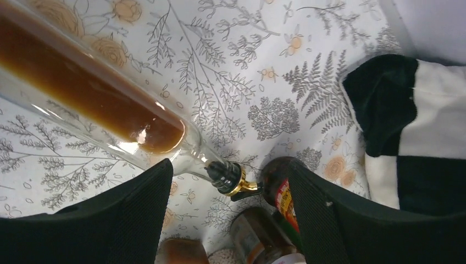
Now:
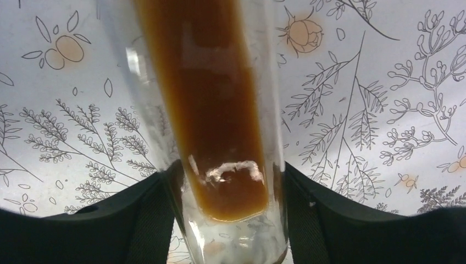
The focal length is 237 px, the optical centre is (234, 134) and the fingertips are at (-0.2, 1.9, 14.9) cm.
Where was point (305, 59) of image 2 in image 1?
[139, 24]
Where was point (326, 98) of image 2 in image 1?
[170, 43]
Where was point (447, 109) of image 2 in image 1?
[255, 15]
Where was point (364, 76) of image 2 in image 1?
[184, 18]
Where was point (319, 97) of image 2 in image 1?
[165, 44]
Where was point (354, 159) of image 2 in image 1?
[219, 74]
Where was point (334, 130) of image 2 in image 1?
[190, 61]
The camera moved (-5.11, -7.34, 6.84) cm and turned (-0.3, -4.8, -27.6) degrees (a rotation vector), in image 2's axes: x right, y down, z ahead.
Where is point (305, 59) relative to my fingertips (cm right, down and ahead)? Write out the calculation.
Same point in image 1: (139, 24)
Lens distortion: small
Corrected for the turn = (139, 24) rotated by (0.3, 4.8, 27.6) degrees = (221, -2)
Disparity in x = 221 - 305 = -84 px
Pixels from centre = 221 - 234 = -13 px
Depth = (focal length * move right - pixels from centre * move ahead) / disparity = (237 * (-5.11) - (-13) * 6.84) / (-84) = (-1211.07 - (-88.92)) / (-84) = -1122.15 / (-84) = 13.4 cm
Right of the camera = (x - centre x) * depth / focal length = (305 - 234) * 13.4 / 237 = 4.0 cm
Down from the camera = (y - centre y) * depth / focal length = (59 - 134) * 13.4 / 237 = -4.2 cm
From the fingertips = (right, down, depth) - fingertips = (4.0, -4.2, 13.4) - (-0.2, 1.9, 14.9) = (4.2, -6.1, -1.5) cm
Between the fingers? no
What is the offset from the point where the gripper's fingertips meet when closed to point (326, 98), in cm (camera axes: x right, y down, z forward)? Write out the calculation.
Same point in image 1: (170, 43)
Lens distortion: small
Corrected for the turn = (170, 43) rotated by (0.3, 4.8, 27.6) degrees = (239, 28)
Disparity in x = 239 - 326 = -87 px
Pixels from centre = 239 - 234 = 5 px
Depth = (focal length * move right - pixels from centre * move ahead) / disparity = (237 * (-5.11) - 5 * 6.84) / (-87) = (-1211.07 - 34.2) / (-87) = -1245.27 / (-87) = 14.3 cm
Right of the camera = (x - centre x) * depth / focal length = (326 - 234) * 14.3 / 237 = 5.6 cm
Down from the camera = (y - centre y) * depth / focal length = (98 - 134) * 14.3 / 237 = -2.2 cm
From the fingertips = (right, down, depth) - fingertips = (5.6, -2.2, 14.3) - (-0.2, 1.9, 14.9) = (5.8, -4.1, -0.6) cm
Between the fingers? no
